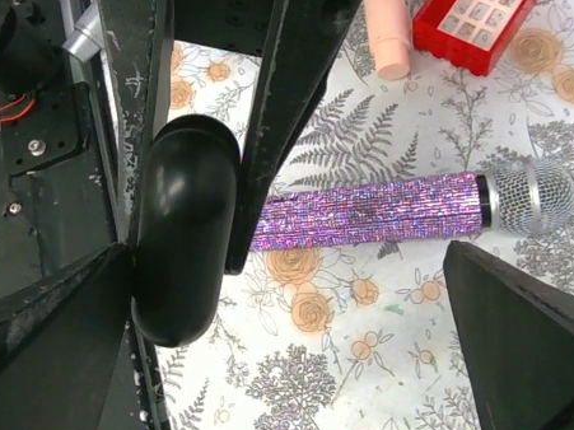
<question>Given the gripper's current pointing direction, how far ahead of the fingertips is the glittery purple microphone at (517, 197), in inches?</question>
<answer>5.0 in.</answer>
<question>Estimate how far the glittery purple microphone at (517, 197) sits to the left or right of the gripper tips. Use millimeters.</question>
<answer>Right: 137 mm.</answer>
